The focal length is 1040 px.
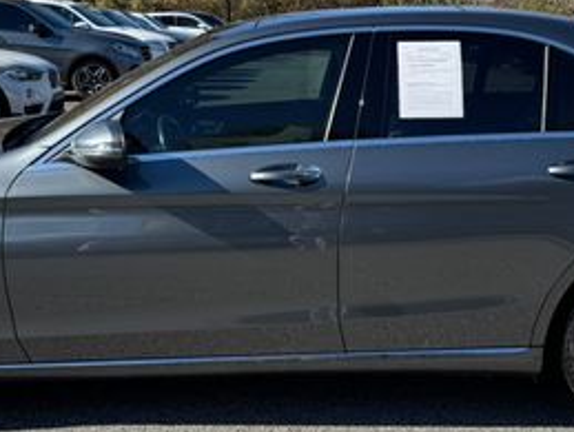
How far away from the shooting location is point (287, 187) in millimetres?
3837

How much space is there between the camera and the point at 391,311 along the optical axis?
3.93 meters

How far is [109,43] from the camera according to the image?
17.5 meters

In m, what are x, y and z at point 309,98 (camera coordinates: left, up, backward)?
(-0.09, 0.45, -4.01)

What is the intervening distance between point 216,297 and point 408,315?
0.73 meters

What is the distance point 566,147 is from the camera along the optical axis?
3.90m

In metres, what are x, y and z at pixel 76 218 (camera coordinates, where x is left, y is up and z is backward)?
(0.79, -0.01, -3.88)

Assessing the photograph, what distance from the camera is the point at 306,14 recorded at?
166 inches

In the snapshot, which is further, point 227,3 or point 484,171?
point 227,3

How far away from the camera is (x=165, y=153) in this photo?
392cm

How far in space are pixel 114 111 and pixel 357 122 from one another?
933 mm

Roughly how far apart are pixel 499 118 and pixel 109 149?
4.84 ft

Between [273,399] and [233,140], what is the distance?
3.84ft

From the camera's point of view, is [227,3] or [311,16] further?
[227,3]

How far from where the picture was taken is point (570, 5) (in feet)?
138

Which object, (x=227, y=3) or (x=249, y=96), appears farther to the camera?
(x=227, y=3)

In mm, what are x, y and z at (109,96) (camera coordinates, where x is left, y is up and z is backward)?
(698, 471, -4084)

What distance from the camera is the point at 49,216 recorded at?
389 centimetres

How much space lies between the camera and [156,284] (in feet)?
12.8

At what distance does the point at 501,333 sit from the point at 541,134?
774 millimetres

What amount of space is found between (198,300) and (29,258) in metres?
0.65
